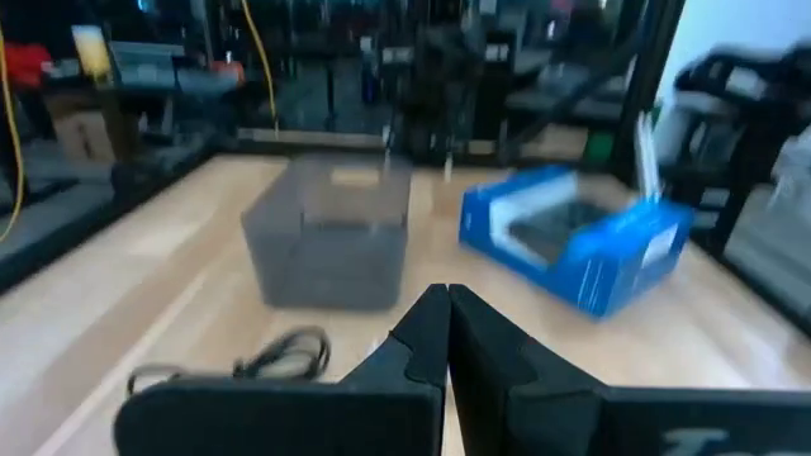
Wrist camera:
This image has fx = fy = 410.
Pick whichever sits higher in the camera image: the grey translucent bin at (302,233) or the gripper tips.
the grey translucent bin at (302,233)

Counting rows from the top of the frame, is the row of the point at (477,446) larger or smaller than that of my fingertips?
larger

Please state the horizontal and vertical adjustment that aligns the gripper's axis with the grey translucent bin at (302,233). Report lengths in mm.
left 99 and down 61

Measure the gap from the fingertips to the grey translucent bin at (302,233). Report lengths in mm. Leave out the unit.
248

